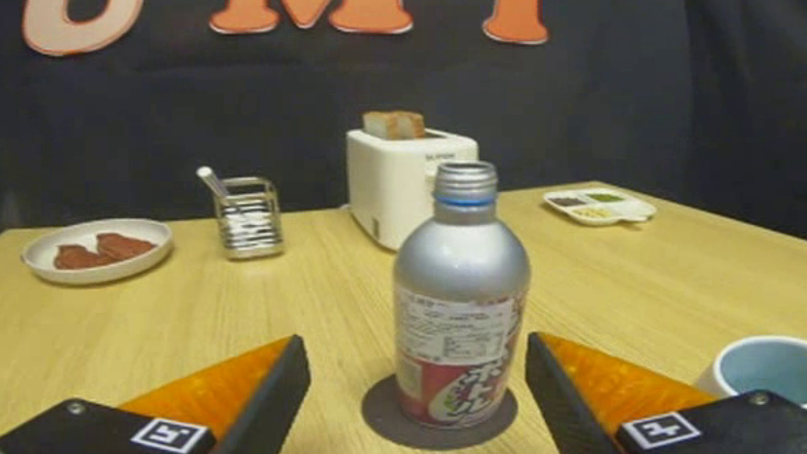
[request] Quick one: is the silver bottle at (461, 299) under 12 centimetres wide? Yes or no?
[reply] yes
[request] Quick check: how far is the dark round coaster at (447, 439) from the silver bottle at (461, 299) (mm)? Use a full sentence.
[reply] The distance from the dark round coaster at (447, 439) to the silver bottle at (461, 299) is 114 millimetres.
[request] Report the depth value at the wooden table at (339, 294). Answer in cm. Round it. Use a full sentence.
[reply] In this image, the depth of the wooden table at (339, 294) is roughly 42 centimetres.
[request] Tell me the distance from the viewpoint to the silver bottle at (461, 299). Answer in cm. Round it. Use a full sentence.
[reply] Seen from the camera, the silver bottle at (461, 299) lies at a depth of 19 centimetres.
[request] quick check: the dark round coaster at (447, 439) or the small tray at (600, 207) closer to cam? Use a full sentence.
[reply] Of the dark round coaster at (447, 439) and the small tray at (600, 207), the one in front from the camera's view is the dark round coaster.
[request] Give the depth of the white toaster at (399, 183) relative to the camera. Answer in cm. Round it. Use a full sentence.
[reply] Seen from the camera, the white toaster at (399, 183) lies at a depth of 49 centimetres.
